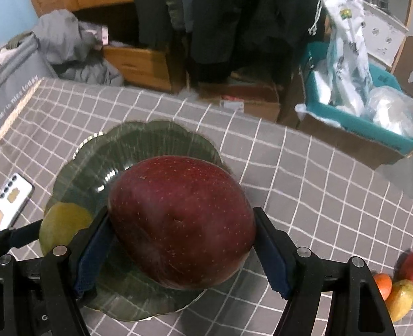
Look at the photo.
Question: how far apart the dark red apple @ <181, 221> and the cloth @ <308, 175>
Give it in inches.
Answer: Roughly 9 in.

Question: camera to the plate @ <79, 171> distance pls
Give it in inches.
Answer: Roughly 10 in.

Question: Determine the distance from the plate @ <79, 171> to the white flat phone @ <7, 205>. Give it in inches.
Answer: Roughly 7 in.

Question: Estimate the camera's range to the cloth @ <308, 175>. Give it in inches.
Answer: Roughly 10 in.

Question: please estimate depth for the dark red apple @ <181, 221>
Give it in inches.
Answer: Roughly 3 in.

